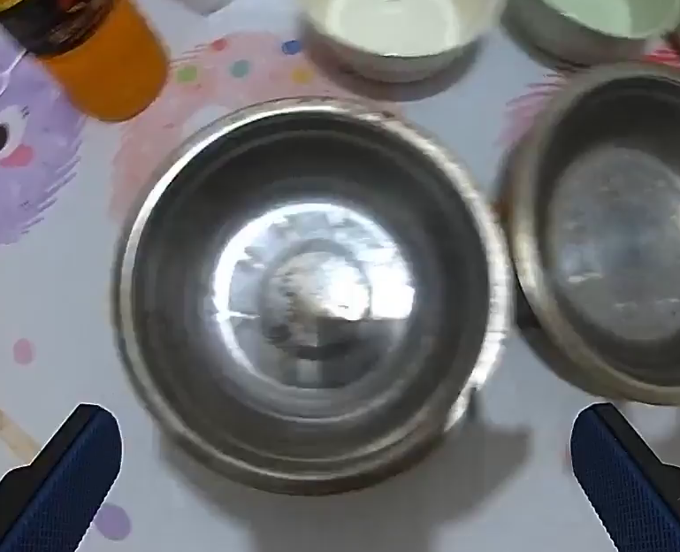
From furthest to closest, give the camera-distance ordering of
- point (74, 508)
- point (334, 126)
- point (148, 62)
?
point (148, 62), point (334, 126), point (74, 508)

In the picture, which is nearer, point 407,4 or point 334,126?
point 334,126

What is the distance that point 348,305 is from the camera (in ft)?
1.024

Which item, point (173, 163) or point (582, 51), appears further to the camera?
point (582, 51)

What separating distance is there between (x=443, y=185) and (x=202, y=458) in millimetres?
178

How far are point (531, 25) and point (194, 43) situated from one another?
0.741 feet

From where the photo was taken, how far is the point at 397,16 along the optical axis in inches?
13.39

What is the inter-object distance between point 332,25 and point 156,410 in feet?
0.865

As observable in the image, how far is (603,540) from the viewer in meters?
0.288

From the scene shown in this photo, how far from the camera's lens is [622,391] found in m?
0.247

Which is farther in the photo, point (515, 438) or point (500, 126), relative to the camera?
point (500, 126)

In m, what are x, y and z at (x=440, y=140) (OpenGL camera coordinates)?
(0.063, 0.084, -0.326)

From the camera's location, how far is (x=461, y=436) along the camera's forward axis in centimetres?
30.0

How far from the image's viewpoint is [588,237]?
12.38 inches

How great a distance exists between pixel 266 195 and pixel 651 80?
0.772ft

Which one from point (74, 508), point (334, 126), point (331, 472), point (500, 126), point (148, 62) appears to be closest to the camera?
point (74, 508)

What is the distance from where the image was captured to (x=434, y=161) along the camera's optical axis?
0.860 feet

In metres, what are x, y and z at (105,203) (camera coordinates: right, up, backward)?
(-0.149, 0.045, -0.322)

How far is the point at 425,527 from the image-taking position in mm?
293

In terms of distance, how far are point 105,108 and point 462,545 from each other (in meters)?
0.343

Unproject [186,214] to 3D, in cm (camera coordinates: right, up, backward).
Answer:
(-8.2, 3.2, -28.0)

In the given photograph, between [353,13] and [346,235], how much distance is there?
0.157 metres

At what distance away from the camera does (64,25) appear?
0.219m
